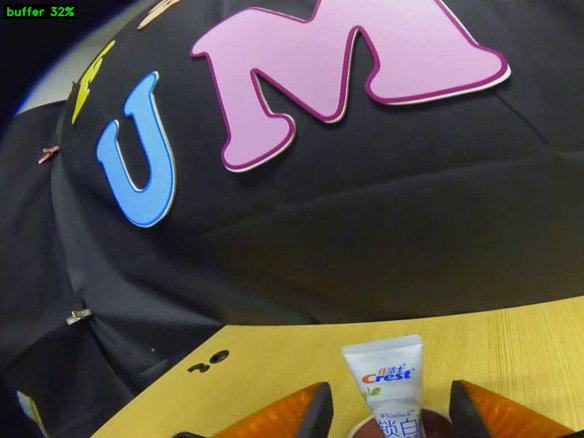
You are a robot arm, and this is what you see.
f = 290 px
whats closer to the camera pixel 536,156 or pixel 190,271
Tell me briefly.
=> It looks like pixel 536,156 is nearer.
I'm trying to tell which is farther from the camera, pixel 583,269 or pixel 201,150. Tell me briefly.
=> Pixel 201,150.
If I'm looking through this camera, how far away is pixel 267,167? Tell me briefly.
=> The depth is 36.0 centimetres.
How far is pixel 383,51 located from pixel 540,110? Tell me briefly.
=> Straight line: 17.4 centimetres.
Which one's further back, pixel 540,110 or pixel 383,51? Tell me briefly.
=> Pixel 383,51, it's more distant.
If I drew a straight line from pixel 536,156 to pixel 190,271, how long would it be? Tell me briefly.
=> ~64.9 centimetres
